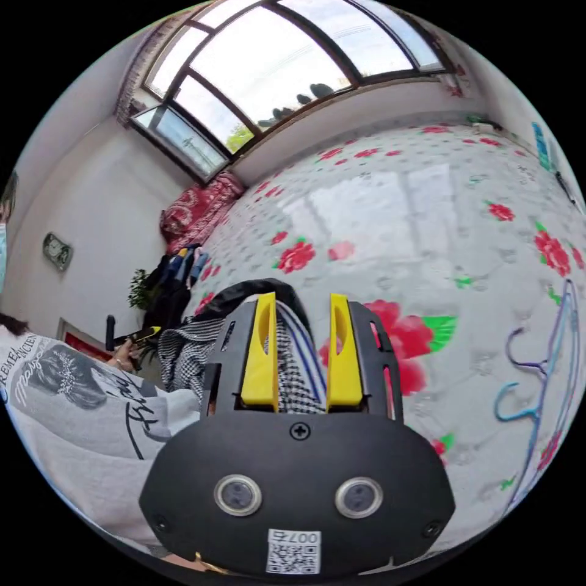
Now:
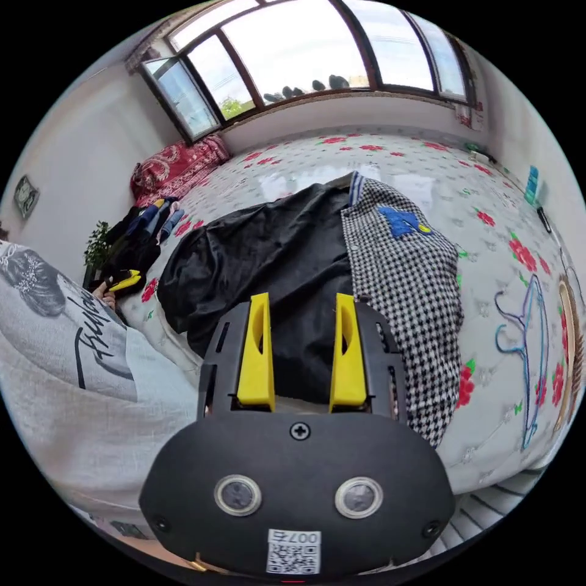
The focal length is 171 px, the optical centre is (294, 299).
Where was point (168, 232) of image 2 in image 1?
[195, 276]
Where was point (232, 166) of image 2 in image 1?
[247, 199]
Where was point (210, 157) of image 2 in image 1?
[226, 194]
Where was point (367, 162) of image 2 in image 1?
[358, 175]
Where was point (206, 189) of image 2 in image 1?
[226, 228]
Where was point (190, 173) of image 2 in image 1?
[211, 213]
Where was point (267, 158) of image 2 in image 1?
[273, 188]
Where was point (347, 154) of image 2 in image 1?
[340, 168]
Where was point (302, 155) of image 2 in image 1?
[301, 179]
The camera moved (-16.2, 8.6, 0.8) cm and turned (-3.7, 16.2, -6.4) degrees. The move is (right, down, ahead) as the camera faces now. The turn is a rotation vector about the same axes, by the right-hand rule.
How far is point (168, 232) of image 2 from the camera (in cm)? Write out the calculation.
In image 1: (195, 276)
Lens distortion: too large to triangulate
Estimated depth ~ 76.8 cm
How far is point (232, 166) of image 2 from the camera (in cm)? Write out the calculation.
In image 1: (247, 199)
Lens distortion: too large to triangulate
Estimated depth ~ 114.8 cm
